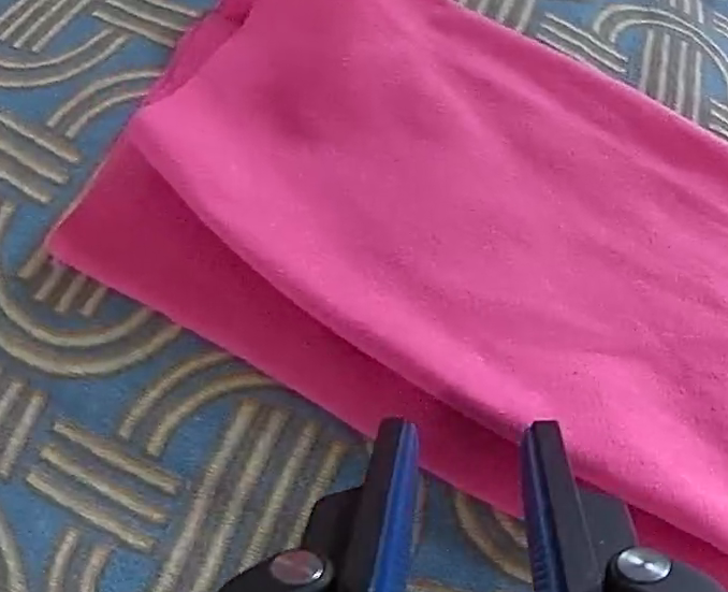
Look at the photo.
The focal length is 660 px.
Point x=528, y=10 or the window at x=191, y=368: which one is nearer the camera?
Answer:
Not visible.
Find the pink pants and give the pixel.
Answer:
x=606, y=265
